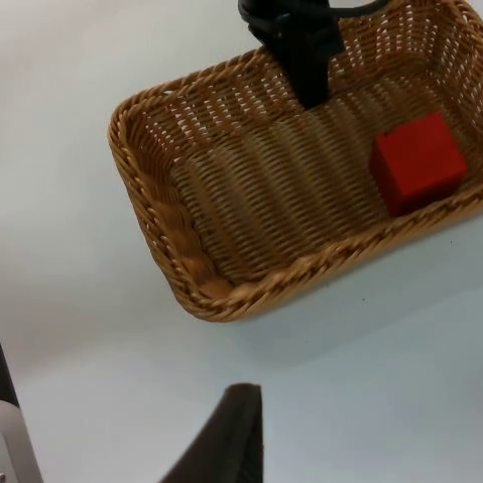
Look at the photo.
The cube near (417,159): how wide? 64 millimetres
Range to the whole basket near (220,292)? 427 millimetres
